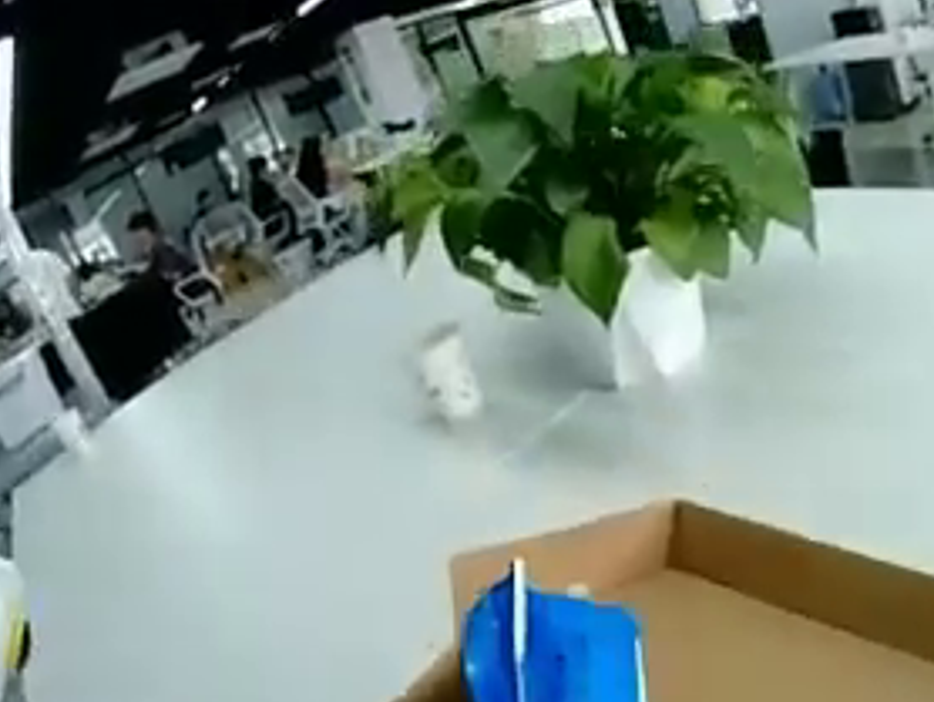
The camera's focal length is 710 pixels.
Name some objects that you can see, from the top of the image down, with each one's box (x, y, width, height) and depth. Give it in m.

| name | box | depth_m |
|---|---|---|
| green potted plant | [376, 50, 440, 333] | 0.513 |
| white office chair | [192, 202, 70, 73] | 5.544 |
| white cup | [417, 322, 67, 101] | 0.683 |

